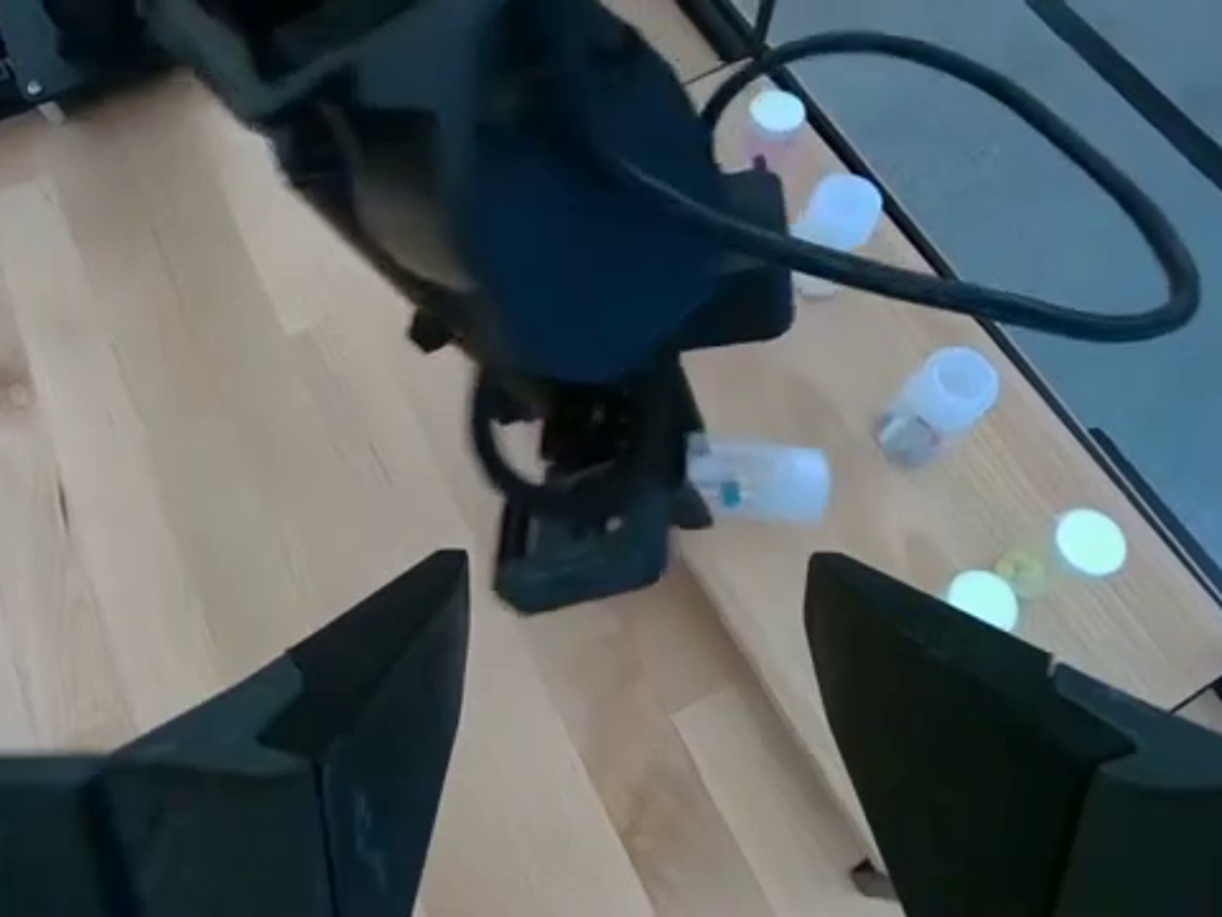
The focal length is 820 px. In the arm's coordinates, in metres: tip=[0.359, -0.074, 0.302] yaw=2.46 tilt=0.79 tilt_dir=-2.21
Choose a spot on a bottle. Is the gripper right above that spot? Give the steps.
Bottle: pixel (762, 477)
Where the gripper would land: (600, 756)
Gap right in the image ≈ 0.067 m
Gap up in the image ≈ 0.101 m
Image right, in the arm's axes = (cos(yaw), sin(yaw)) = (cos(2.46), sin(2.46)) = (-0.777, 0.630)
Image up, in the arm's axes = (-sin(yaw), cos(yaw)) = (-0.630, -0.777)
Move = gap right × image right + gap up × image up = 0.067 × (-0.777, 0.630) + 0.101 × (-0.630, -0.777) = (-0.116, -0.036) m
Goal = tip + move = (0.359, -0.074) + (-0.116, -0.036) = (0.243, -0.110) m
Length of the move = √((-0.116)² + (-0.036)²) = 0.121 m
Lined up (within 0.02 m)? 0.121 ≥ 0.02, so no
